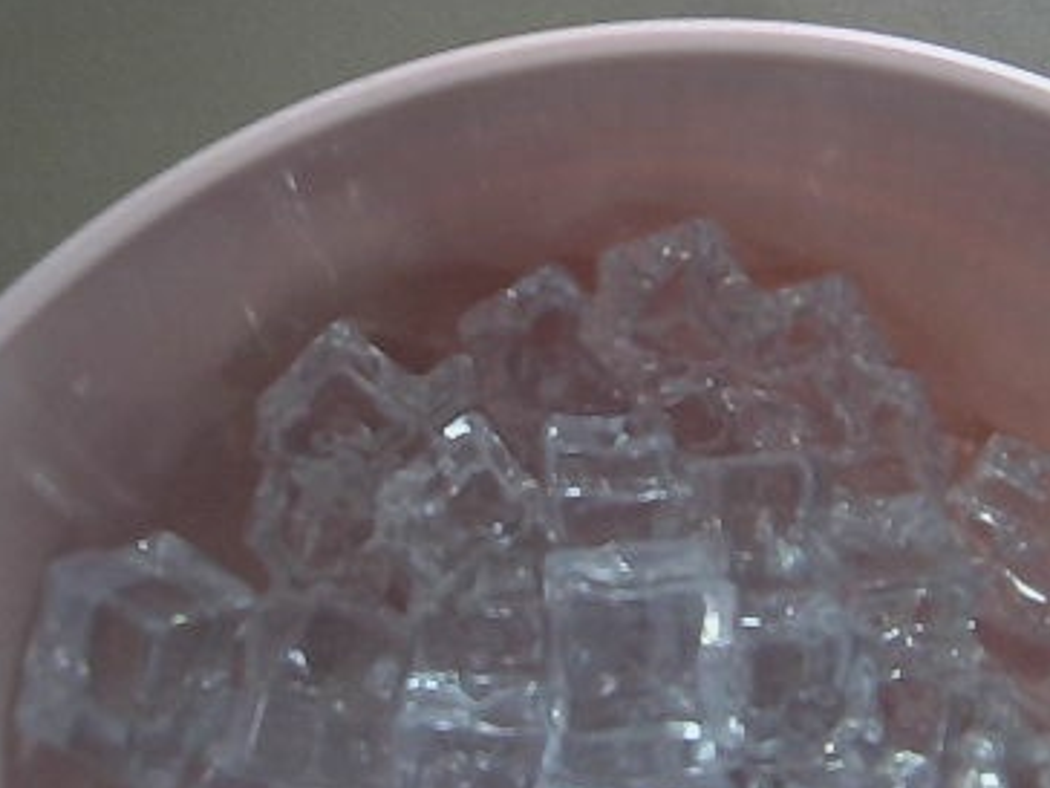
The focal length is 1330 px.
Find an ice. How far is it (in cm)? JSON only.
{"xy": [644, 616], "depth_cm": 18.0}
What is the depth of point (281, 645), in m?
0.184
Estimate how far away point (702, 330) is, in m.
0.190
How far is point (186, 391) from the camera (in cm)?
17.4
